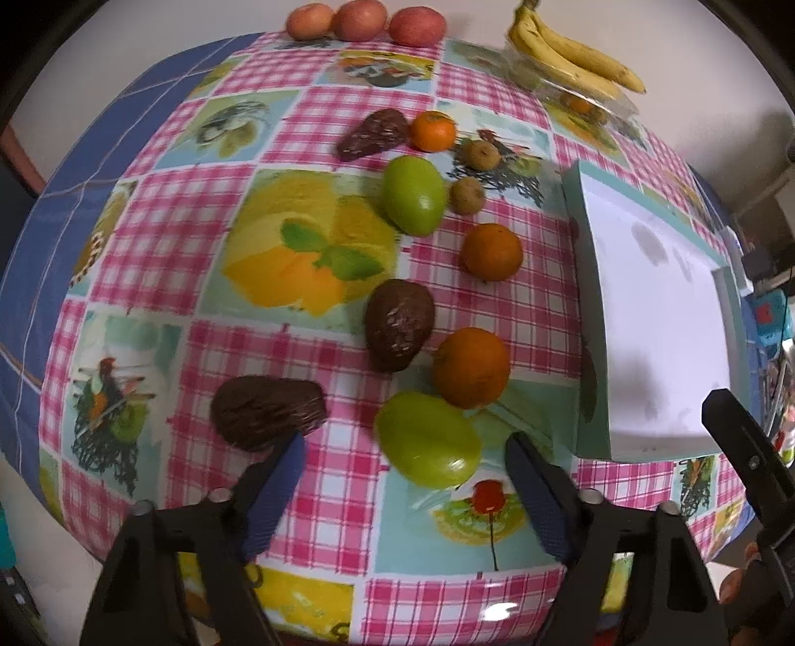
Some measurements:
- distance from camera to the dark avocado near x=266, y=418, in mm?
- Approximately 120 mm
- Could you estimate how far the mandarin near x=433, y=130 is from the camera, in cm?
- Approximately 17.8 cm
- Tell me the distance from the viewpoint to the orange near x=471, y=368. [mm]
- Approximately 131 mm
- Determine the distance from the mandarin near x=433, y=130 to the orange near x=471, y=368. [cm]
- Approximately 17.2 cm
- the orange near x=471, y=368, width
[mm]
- Approximately 37 mm
